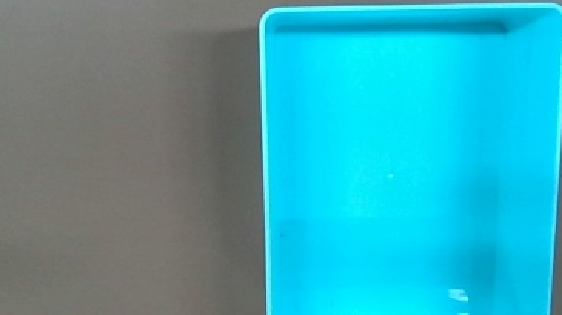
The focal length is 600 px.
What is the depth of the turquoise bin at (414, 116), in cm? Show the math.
Actual size: about 25.2 cm
Opposite edges: (265, 197), (557, 190)
Apparent size = sqrt((557 - 265)^2 + (197 - 190)^2) = 292 px
Distance from the camera = focal length * actual size / apparent size = 600 * 25.2 / 292 = 51.8 cm
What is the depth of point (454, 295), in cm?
58.1
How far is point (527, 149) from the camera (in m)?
0.507
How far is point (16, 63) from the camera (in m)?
0.544
